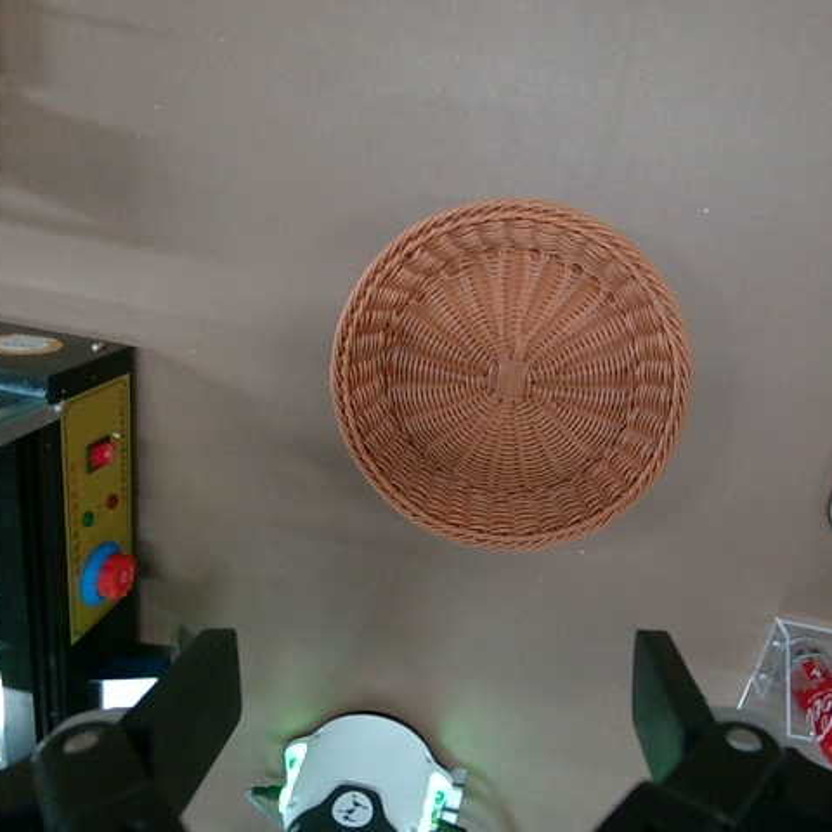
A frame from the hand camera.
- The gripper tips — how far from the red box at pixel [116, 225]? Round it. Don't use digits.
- No red box in this image
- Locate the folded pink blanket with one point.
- Not found
